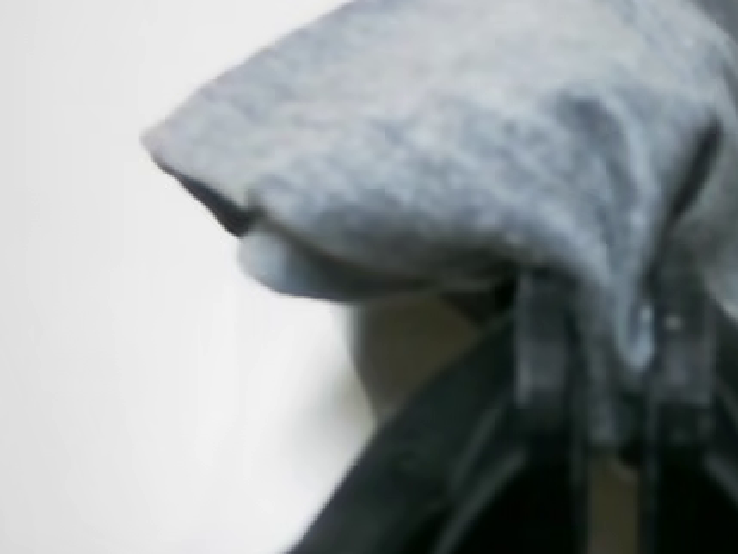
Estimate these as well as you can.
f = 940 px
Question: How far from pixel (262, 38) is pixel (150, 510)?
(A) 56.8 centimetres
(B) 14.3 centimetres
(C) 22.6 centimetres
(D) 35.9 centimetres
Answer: B

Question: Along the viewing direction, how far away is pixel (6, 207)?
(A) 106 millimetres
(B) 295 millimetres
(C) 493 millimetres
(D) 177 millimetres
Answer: B

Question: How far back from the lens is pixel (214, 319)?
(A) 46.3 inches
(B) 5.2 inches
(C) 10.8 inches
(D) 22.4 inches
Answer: C

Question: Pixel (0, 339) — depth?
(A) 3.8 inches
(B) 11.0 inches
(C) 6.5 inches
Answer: B

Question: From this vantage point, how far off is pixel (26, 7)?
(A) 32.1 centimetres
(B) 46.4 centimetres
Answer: A

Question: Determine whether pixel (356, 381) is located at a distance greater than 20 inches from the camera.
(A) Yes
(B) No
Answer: B

